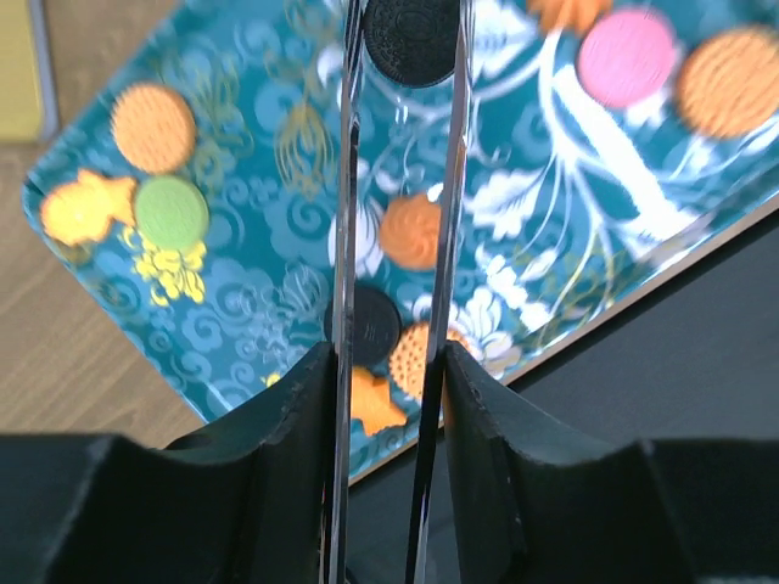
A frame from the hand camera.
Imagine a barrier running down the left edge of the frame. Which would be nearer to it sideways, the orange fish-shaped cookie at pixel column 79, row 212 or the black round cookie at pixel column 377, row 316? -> the orange fish-shaped cookie
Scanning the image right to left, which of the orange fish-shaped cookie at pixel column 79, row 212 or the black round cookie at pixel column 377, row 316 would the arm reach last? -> the orange fish-shaped cookie
